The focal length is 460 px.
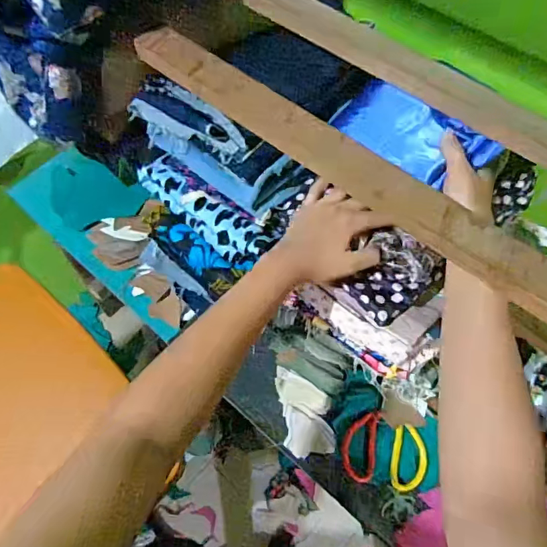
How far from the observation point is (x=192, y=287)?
0.604 m

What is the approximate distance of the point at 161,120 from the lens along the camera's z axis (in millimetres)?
523

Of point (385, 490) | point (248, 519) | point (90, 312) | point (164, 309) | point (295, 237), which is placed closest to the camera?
point (295, 237)

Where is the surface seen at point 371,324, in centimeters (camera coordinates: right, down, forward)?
(10.4, 5.3, 48.5)

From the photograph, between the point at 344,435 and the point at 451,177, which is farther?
the point at 344,435

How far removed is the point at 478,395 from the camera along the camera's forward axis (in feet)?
1.199

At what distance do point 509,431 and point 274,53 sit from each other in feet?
1.400

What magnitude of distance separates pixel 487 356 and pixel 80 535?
1.052 ft

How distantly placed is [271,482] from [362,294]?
1.008 meters

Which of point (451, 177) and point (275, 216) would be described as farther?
point (275, 216)

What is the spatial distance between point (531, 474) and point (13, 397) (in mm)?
1183

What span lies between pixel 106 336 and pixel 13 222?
19.15 inches

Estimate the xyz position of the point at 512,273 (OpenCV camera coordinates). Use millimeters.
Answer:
(179, 0, 345)

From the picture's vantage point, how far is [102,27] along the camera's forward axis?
0.431 metres

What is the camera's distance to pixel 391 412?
0.719m

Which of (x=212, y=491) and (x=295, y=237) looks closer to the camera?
(x=295, y=237)

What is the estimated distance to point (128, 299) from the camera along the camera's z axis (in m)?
0.862

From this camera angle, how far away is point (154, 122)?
0.527m

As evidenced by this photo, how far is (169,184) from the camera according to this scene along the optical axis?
0.539m

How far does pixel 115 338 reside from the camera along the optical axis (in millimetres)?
1517

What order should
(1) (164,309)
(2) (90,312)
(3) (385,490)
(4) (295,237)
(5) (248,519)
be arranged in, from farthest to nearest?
(2) (90,312) → (5) (248,519) → (1) (164,309) → (3) (385,490) → (4) (295,237)

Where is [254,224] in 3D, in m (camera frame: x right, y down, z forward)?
(-0.021, -0.054, 0.510)

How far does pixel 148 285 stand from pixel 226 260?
377 mm
